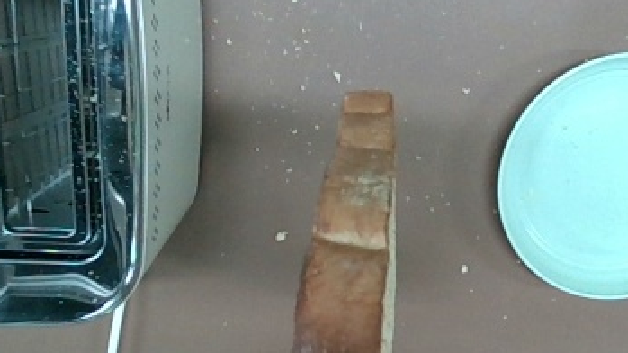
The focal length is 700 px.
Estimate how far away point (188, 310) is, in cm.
56.9
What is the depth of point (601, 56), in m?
0.533
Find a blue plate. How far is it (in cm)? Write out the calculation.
Position in the image: (623, 171)
Endpoints: (623, 54), (623, 298)
Size in pixels = 298 − 54 = 244 px
True size ≈ 19.9 cm
Distance = focal length × true size ÷ size in pixels = 700 × 19.9 ÷ 244 = 57.1 cm
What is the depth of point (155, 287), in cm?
56.1
